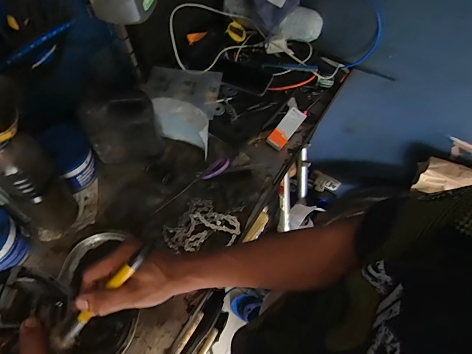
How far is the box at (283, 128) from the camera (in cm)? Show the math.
Opposite edges: (300, 110), (272, 146)
Actual size ≈ 10.6 cm
Size in the image = √((300 − 272)² + (146 − 110)²) = 46 px
Focal length ≈ 320 px
Depth = focal length × actual size ÷ size in the image = 320 × 10.6 ÷ 46 = 73.7 cm
